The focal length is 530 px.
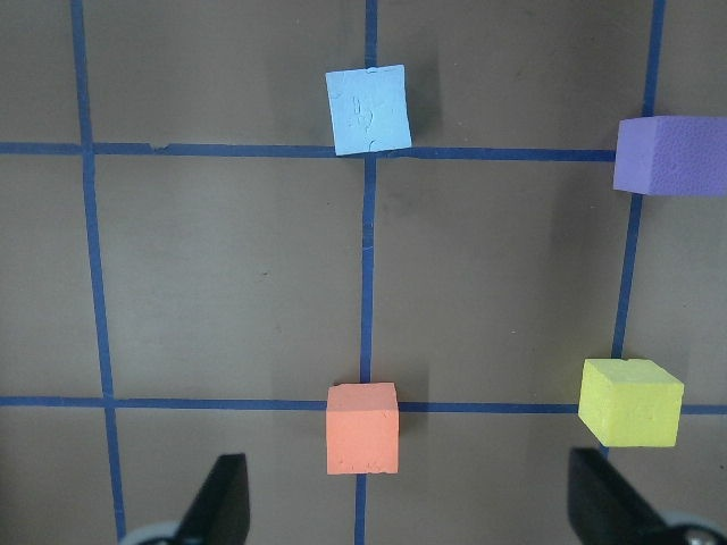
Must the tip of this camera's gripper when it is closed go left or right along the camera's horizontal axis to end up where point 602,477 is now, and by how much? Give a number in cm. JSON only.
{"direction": "right", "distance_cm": 4.5}

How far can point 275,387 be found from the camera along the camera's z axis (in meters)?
0.505

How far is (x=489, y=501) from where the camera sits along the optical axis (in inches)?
20.94

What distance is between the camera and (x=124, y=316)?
0.489m

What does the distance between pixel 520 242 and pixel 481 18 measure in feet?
0.630

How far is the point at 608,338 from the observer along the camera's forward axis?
0.495 meters

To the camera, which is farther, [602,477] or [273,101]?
[273,101]

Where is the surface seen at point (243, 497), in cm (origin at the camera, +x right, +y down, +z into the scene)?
(-3.3, 6.0, 14.1)

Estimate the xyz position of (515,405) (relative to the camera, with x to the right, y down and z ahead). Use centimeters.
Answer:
(14.4, 12.9, 51.0)

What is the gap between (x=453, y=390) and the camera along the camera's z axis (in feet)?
1.660

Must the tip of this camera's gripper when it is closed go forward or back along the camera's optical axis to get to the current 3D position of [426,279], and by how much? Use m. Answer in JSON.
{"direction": "forward", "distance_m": 0.323}

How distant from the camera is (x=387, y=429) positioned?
0.447 m

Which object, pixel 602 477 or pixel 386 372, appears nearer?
pixel 602 477

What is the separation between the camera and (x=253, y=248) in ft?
1.561

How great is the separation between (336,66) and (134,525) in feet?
1.604

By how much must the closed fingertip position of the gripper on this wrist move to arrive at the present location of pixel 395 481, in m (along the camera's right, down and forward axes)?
(0.018, 0.151, 0.366)

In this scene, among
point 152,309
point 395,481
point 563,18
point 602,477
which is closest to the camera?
point 602,477

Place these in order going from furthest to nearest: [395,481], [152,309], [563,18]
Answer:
[395,481]
[152,309]
[563,18]

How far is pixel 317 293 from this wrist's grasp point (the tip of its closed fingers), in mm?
332

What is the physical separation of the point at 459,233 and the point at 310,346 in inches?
6.81

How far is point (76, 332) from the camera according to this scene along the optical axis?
1.615 feet

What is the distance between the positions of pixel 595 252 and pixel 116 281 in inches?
17.17

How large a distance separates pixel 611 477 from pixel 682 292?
0.430 m

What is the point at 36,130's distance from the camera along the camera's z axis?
1.486 ft

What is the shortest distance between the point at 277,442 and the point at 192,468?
0.295ft

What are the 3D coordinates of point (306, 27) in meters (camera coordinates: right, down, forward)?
(-0.049, -0.203, 0.437)

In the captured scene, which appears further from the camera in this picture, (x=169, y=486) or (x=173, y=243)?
(x=169, y=486)
